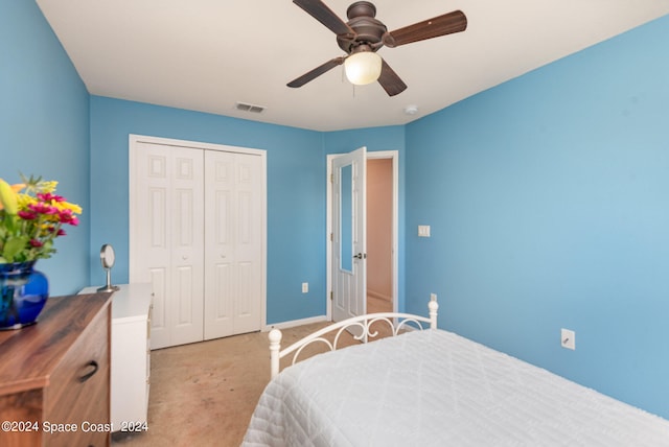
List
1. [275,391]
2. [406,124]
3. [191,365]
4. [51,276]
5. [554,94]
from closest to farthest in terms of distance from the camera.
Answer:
[275,391], [51,276], [554,94], [191,365], [406,124]

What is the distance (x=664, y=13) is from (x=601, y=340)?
1.87m

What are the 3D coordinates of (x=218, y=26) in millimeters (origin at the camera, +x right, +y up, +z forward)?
(-667, 1138, 1732)

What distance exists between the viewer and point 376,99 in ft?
9.04

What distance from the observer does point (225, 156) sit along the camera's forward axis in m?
3.23

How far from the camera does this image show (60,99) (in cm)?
187

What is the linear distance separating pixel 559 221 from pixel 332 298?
250 cm

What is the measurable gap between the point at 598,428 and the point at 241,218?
3104 mm

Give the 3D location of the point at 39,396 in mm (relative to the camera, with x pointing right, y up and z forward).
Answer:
(-560, -328, 568)

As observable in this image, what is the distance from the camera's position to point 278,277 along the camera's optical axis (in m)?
3.54

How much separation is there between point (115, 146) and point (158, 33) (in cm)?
143

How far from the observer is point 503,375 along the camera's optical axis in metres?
1.31

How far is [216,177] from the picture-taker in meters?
3.19

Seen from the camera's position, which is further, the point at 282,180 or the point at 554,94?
the point at 282,180

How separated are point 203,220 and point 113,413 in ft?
5.86

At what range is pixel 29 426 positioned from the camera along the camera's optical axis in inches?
22.5

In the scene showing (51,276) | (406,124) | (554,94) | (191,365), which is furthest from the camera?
(406,124)

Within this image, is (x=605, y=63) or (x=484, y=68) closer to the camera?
(x=605, y=63)

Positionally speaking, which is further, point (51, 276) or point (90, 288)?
point (90, 288)

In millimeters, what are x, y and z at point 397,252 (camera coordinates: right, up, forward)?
(733, -333, 3477)

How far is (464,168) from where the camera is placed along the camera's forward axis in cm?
277

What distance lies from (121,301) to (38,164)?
104cm

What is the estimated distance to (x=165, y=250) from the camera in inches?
117
